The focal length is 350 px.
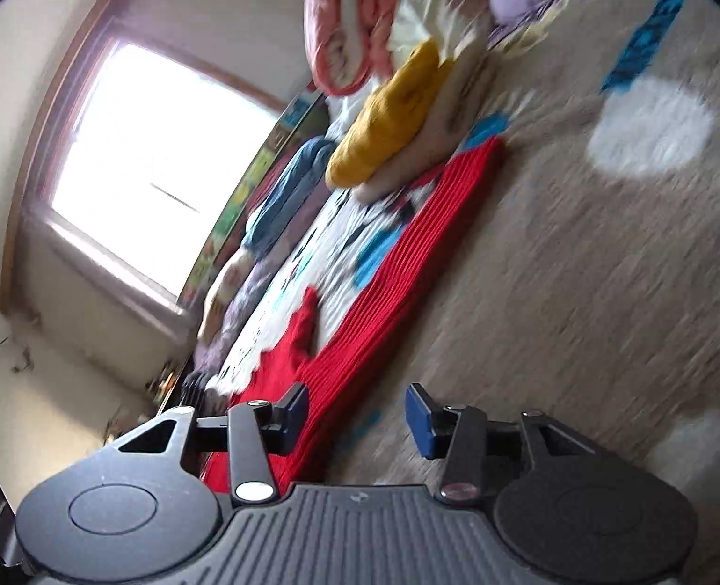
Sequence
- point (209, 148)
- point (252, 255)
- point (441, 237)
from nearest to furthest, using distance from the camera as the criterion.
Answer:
point (441, 237) → point (252, 255) → point (209, 148)

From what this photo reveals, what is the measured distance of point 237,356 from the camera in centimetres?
111.6

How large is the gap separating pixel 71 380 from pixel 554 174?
9.491ft

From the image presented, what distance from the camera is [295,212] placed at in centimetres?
138.4

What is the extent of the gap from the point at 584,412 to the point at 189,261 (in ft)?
7.30

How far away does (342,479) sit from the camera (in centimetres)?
17.7

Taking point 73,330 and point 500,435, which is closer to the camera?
point 500,435

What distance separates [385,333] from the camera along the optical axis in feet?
0.67

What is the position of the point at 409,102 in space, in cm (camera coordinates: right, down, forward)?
(5.1, -19.6, 31.8)

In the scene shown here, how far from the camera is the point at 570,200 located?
0.13 metres

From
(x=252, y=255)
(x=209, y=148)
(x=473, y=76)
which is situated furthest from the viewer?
(x=209, y=148)

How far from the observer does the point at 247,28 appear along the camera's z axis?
145.7 centimetres

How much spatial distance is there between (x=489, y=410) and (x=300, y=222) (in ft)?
4.34

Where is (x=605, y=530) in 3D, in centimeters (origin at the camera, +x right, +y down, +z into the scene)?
(4.1, 3.9, 3.7)

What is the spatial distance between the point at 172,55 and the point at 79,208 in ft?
3.90

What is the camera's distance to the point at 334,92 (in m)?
0.82

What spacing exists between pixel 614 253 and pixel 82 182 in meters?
2.64

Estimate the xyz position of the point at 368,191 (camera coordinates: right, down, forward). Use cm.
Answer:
(1.2, -13.7, 45.9)

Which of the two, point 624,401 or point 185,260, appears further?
point 185,260

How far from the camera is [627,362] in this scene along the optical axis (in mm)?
77

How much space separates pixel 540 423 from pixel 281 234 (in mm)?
1407

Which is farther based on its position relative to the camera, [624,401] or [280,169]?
[280,169]

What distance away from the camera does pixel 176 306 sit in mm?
1945
